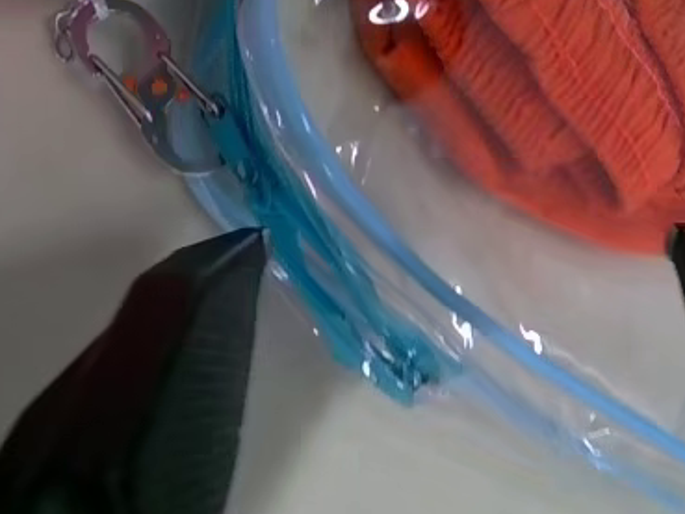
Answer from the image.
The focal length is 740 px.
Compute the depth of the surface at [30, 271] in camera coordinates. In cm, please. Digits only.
12.4
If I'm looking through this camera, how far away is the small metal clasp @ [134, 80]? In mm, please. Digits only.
136
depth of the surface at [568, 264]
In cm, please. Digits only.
17.8
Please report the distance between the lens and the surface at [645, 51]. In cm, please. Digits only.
15.2
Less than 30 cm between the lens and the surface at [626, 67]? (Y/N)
Y
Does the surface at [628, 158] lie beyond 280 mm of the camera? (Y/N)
N
